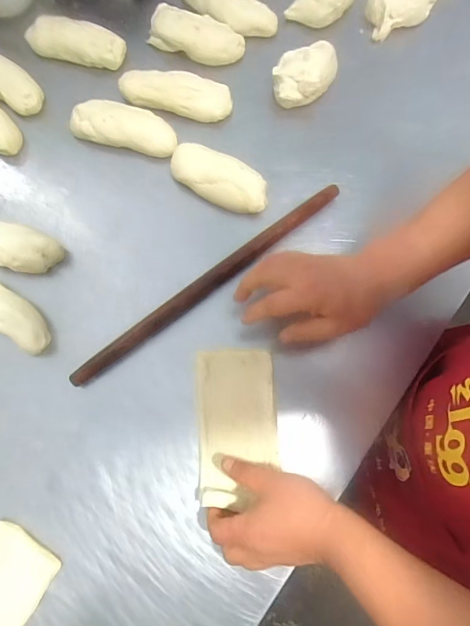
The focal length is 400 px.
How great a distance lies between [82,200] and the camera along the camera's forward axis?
1.720 feet

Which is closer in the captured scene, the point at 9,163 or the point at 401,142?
the point at 9,163

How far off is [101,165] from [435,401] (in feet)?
1.609

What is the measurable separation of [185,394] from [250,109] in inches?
15.18

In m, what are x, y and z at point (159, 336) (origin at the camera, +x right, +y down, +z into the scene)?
(-0.095, 0.030, 0.502)

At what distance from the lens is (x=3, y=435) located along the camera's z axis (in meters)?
0.453

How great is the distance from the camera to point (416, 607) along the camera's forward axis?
0.273 meters

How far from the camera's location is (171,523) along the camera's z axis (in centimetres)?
44.3

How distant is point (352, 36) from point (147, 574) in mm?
732

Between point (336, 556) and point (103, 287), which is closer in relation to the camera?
point (336, 556)

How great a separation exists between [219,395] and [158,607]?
23.9 cm

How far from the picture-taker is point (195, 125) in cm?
53.7

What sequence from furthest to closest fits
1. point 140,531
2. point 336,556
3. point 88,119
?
1. point 88,119
2. point 140,531
3. point 336,556

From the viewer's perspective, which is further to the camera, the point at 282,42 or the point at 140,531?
the point at 282,42

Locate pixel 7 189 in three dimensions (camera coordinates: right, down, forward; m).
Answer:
(-0.294, -0.159, 0.519)

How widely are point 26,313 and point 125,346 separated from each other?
0.393ft

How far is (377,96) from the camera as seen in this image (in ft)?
1.918

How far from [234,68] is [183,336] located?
0.375m

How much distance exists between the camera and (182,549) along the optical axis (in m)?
0.438

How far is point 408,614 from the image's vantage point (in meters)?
0.273

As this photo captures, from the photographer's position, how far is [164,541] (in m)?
0.440

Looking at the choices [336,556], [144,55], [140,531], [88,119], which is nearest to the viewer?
[336,556]

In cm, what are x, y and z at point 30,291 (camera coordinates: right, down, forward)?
(-25.8, -2.7, 50.3)
